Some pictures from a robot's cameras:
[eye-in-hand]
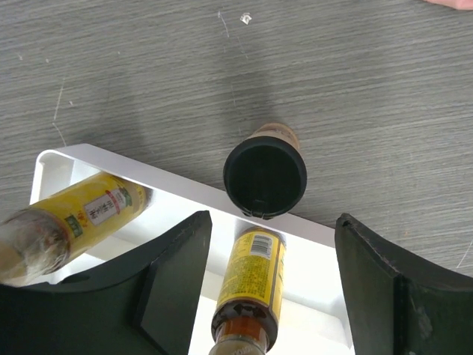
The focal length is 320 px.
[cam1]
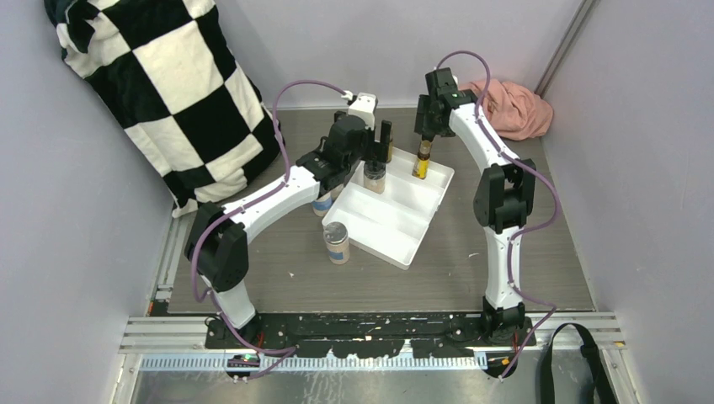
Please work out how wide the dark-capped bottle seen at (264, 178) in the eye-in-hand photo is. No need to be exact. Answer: 4 cm
